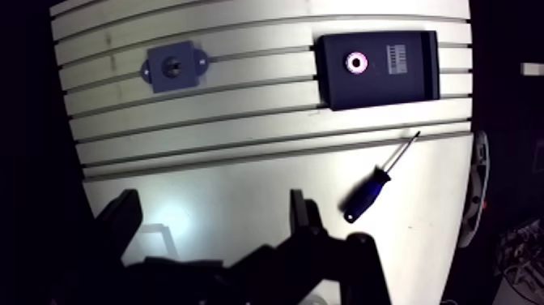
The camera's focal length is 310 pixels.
Input: How far back from the lens is the spot at pixel <116, 15> in centimeters? Round it. Write numbers in words.
Output: forty-five centimetres
Input: The spot at pixel <346, 196> is less than 20 centimetres from camera, true? Reply YES or NO.
Output: NO
Input: Please determine whether the spot at pixel <460, 216> is closer to the camera than the spot at pixel <316, 94>. Reply YES or NO.
Output: NO
Input: distance the spot at pixel <469, 90> and the spot at pixel <308, 32>
I need it in centimeters. Round it. Write numbers in words.
Output: thirty-five centimetres
